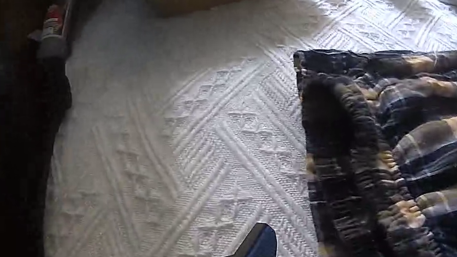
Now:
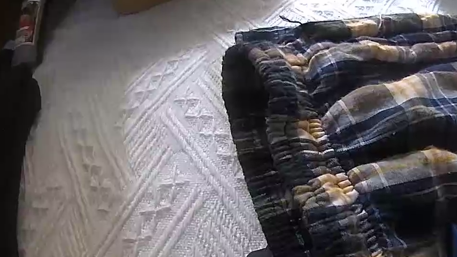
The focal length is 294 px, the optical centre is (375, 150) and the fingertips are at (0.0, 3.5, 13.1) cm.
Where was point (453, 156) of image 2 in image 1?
out of view
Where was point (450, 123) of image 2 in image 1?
out of view
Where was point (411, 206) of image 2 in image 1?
out of view
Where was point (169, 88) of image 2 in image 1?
[221, 100]
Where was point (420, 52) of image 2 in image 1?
out of view
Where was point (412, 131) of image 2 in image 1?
out of view
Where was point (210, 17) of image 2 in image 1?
[258, 30]
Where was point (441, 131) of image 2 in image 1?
out of view
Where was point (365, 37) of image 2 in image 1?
[424, 74]
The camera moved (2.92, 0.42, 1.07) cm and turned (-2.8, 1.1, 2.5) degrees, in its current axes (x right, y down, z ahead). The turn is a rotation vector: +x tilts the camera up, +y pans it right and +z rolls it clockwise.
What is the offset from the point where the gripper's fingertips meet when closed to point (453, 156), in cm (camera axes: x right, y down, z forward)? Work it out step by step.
In image 1: out of view, so can't triangulate
Estimated depth ≈ 11.5 cm
Right of the camera = (x - centre x) × depth / focal length = (453 - 375) × 11.5 / 294 = 3.1 cm
Down from the camera = (y - centre y) × depth / focal length = (156 - 150) × 11.5 / 294 = 0.2 cm
From the fingertips = (right, down, depth) - fingertips = (3.1, 0.2, 11.5) - (0.0, 3.5, 13.1) = (3.1, -3.3, -1.6) cm
Would closing now pinch that exact spot? no
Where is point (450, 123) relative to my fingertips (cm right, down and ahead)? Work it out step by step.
In image 1: out of view, so can't triangulate
Estimated depth ≈ 11.9 cm
Right of the camera = (x - centre x) × depth / focal length = (450 - 375) × 11.9 / 294 = 3.0 cm
Down from the camera = (y - centre y) × depth / focal length = (123 - 150) × 11.9 / 294 = -1.1 cm
From the fingertips = (right, down, depth) - fingertips = (3.0, -1.1, 11.9) - (0.0, 3.5, 13.1) = (3.0, -4.6, -1.2) cm
Would closing now pinch that exact spot? no
